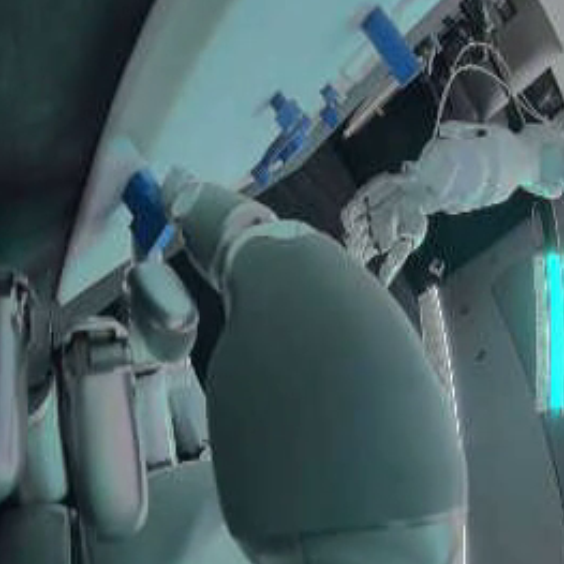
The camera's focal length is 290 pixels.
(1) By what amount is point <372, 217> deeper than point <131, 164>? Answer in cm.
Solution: 33.8
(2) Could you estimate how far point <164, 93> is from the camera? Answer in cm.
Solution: 6.9
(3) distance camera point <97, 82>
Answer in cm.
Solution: 6.1
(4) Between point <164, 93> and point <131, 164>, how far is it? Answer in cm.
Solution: 3.9
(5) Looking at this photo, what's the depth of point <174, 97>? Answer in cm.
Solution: 7.0
